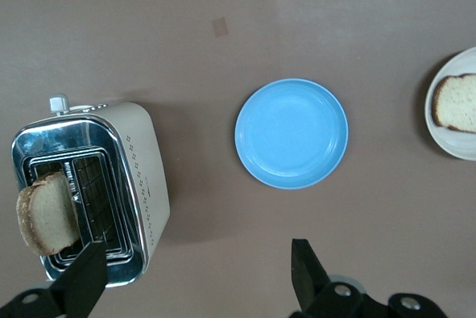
- Would packing the toaster away shrink the tally of items right of the gripper in the camera's view?
= no
- Which side of the toaster would you tap to send it away from the middle of the picture, right or left?
= right
